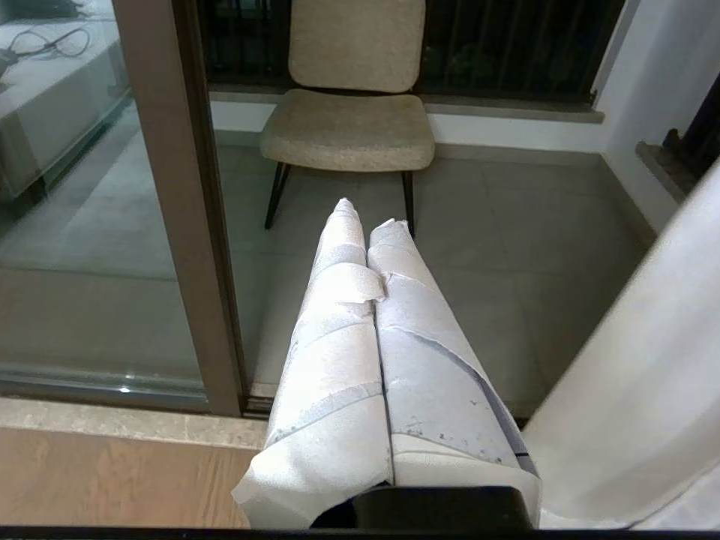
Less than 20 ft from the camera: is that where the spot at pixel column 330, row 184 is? Yes.
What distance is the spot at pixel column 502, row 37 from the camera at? About 7.4 ft.
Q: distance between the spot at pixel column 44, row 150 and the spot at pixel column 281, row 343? About 3.0 ft.
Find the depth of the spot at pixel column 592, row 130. About 7.9 ft.
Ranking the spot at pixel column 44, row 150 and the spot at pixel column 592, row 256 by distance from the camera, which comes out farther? The spot at pixel column 592, row 256.
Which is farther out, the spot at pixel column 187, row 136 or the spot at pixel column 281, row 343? The spot at pixel column 281, row 343.
